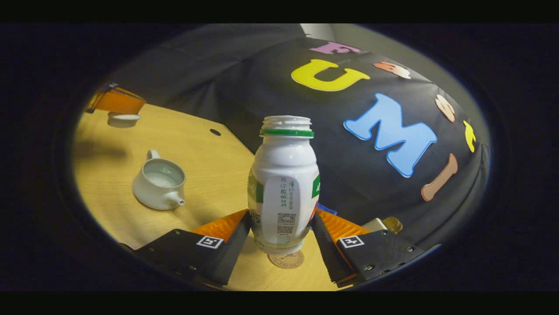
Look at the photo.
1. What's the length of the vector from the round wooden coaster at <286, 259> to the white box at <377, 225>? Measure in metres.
0.419 m
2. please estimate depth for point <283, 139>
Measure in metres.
0.088 m
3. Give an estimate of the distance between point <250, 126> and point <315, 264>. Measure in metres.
0.600 m
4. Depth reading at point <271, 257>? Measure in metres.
0.183 m
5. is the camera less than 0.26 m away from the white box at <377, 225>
nope
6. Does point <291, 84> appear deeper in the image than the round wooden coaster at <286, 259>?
yep
